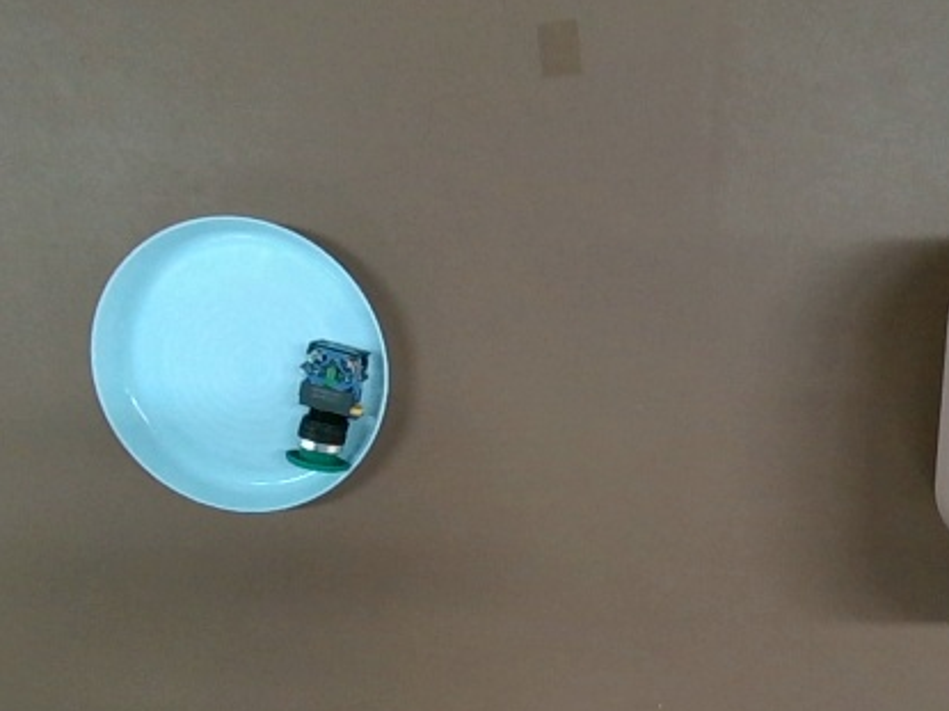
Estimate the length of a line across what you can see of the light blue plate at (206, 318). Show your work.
Physical size: about 18.4 cm
Opposite edges: (238, 218), (238, 510)
Size in the image = 510 - 218 = 292 px
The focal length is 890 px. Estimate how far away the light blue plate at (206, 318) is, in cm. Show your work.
Depth = focal length * physical size / size in the image = 890 * 18.4 / 292 = 56.1 cm
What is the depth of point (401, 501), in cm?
59.1
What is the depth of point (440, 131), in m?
0.533
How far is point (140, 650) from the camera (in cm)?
62.0
